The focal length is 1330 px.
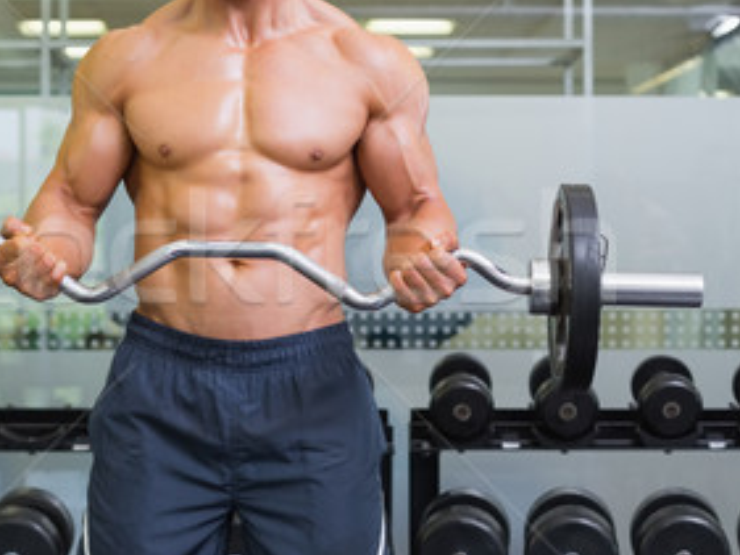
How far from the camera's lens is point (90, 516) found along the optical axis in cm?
171

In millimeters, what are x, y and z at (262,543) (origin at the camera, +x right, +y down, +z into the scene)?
(-137, 335, 1678)

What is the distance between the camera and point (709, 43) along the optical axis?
12.1 ft

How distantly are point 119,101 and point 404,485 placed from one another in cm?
217

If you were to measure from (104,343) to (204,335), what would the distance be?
1940mm

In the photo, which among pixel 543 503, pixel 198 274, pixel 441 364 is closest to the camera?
pixel 198 274

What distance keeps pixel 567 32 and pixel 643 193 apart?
48cm

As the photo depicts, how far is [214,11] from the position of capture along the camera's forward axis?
1.75 meters

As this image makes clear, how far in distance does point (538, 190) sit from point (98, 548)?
217 cm

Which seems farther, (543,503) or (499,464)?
(499,464)

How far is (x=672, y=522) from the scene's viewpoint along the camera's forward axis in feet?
8.54

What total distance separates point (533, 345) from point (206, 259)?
2056 millimetres

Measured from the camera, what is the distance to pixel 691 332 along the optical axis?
3.67 m

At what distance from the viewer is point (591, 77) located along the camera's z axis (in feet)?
12.0

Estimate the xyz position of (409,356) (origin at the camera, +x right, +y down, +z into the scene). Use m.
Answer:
(0.10, 0.21, 3.58)

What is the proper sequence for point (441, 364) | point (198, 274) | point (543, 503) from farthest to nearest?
point (441, 364), point (543, 503), point (198, 274)

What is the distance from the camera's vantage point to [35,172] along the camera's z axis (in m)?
3.50

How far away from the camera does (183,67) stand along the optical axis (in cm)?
172

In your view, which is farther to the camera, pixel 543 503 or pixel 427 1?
pixel 427 1

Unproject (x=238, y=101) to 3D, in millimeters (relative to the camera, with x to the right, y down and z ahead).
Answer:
(-170, -227, 1700)

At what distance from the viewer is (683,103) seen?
3654mm

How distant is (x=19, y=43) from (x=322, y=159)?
2.06 metres

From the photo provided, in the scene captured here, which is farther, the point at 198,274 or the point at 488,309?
the point at 488,309
